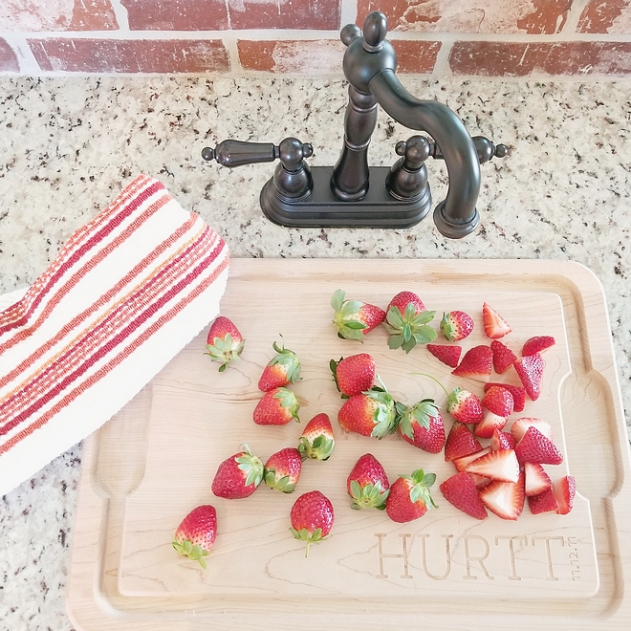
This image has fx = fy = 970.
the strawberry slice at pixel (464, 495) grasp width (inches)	1
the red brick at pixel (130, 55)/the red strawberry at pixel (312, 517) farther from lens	red brick
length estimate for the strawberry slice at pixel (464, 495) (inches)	2
